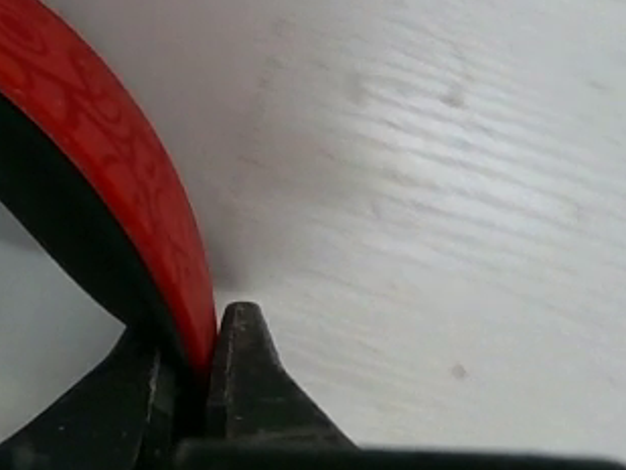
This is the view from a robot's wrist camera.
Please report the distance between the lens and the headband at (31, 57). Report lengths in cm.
9.4 centimeters
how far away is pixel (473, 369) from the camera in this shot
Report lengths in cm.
17.2 centimeters
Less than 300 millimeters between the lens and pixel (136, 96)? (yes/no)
Yes
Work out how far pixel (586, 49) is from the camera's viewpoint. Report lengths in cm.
13.5 centimeters
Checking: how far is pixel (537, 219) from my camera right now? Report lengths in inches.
6.0 inches
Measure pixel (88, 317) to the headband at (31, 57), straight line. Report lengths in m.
0.076 meters
